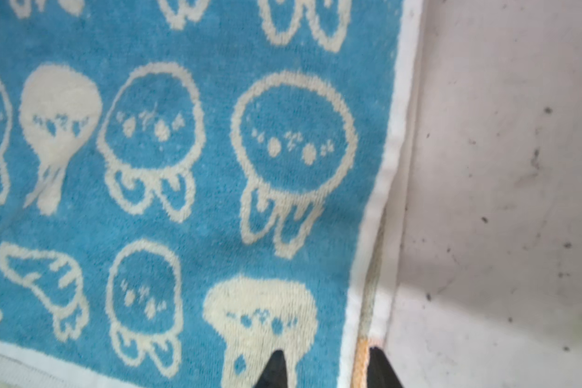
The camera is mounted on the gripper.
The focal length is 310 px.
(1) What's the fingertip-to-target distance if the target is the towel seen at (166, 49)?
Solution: around 4.9 in
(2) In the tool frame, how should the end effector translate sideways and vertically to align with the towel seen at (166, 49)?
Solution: 2.5 in left; 3.0 in up
